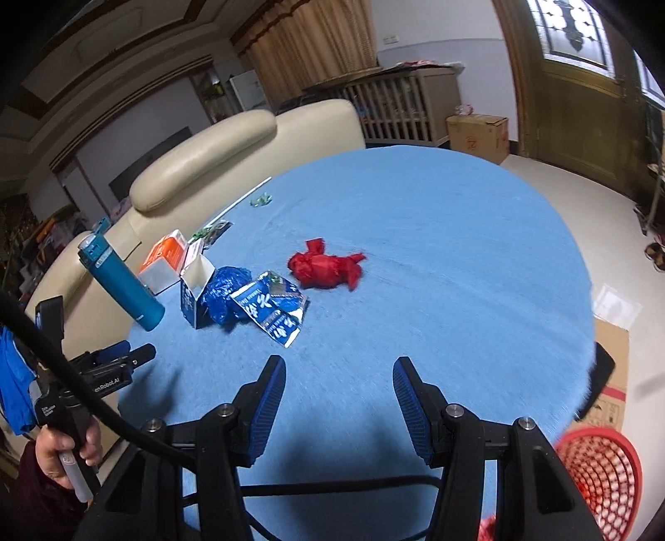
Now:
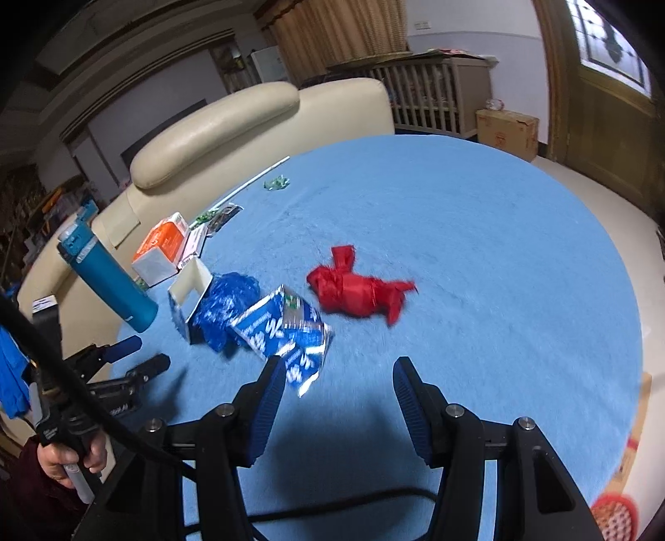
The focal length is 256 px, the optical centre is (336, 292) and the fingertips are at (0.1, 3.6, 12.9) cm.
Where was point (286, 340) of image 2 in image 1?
[273, 308]
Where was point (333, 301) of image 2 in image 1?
[306, 276]
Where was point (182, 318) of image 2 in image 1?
[191, 298]
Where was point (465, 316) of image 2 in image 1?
[410, 277]
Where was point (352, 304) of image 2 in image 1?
[320, 275]
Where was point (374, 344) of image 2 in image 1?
[339, 304]
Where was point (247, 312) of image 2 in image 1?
[243, 289]
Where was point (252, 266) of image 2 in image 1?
[245, 264]
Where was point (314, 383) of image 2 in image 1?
[296, 337]
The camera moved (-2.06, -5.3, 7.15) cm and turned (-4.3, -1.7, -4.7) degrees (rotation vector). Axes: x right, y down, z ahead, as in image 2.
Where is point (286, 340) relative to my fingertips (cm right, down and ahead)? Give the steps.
Same point in image 1: (273, 308)
Lens distortion: small
With the camera's turn undone = (273, 308) rotated by (4.3, 1.7, 4.7) degrees = (281, 284)
Parallax in y = 284 - 340 = -56 px
Pixels from centre = 284 - 292 = -8 px
Depth = (focal length * move down - pixels from centre * move ahead) / parallax = (256 * (-5.3) - (-8) * 7.15) / (-56) = (-1356.8 - (-57.2)) / (-56) = -1299.6 / (-56) = 23.2 cm
Right of the camera ≈ -4.7 cm
Down from the camera ≈ 4.4 cm
Offset = (right, down, depth) - fingertips = (-4.7, 4.4, 23.2) - (0.1, 3.6, 12.9) = (-4.8, 0.8, 10.3) cm
Would closing now pinch that exact spot? no
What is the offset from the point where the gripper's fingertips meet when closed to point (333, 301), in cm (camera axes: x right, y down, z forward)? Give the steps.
Same point in image 1: (306, 276)
Lens distortion: small
With the camera's turn undone = (306, 276) rotated by (4.3, 1.7, 4.7) degrees = (316, 255)
Parallax in y = 255 - 301 = -46 px
Pixels from centre = 255 - 292 = -37 px
Depth = (focal length * move down - pixels from centre * move ahead) / parallax = (256 * (-5.3) - (-37) * 7.15) / (-46) = (-1356.8 - (-264.55)) / (-46) = -1092.25 / (-46) = 23.7 cm
Right of the camera = (x - centre x) * depth / focal length = (333 - 336) * 23.7 / 256 = -0.3 cm
Down from the camera = (y - centre y) * depth / focal length = (301 - 292) * 23.7 / 256 = 0.8 cm
Offset = (right, down, depth) - fingertips = (-0.3, 0.8, 23.7) - (0.1, 3.6, 12.9) = (-0.4, -2.8, 10.8) cm
Would closing now pinch that exact spot? no
